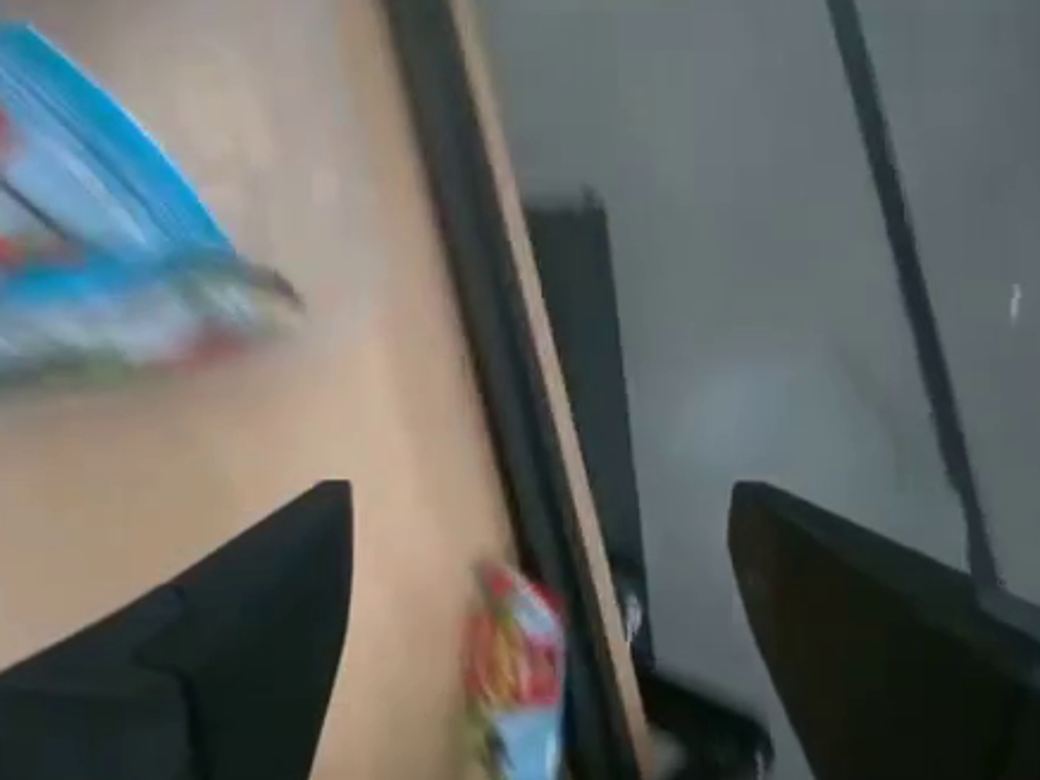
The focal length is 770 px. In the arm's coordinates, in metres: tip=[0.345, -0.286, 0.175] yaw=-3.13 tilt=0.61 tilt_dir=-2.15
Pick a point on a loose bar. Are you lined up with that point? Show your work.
Loose bar: pixel (514, 688)
Spot straight below the gripper: (309, 514)
Offset right in the picture ~ 0.070 m
Offset up in the picture ~ -0.062 m
Picture right, in the arm's axes = (cos(yaw), sin(yaw)) = (cos(-3.13), sin(-3.13)) = (-1.000, -0.012)
Picture up, in the arm's axes = (-sin(yaw), cos(yaw)) = (0.012, -1.000)
Move = offset right * picture right + offset up * picture up = 0.070 * (-1.000, -0.012) + (-0.062) * (0.012, -1.000) = (-0.071, 0.061) m
Target = tip + move = (0.345, -0.286) + (-0.071, 0.061) = (0.274, -0.225) m
Length of the move = sqrt((-0.071)**2 + 0.061**2) = 0.094 m
Lined up (within 0.02 m)? 0.094 >= 0.02, so no
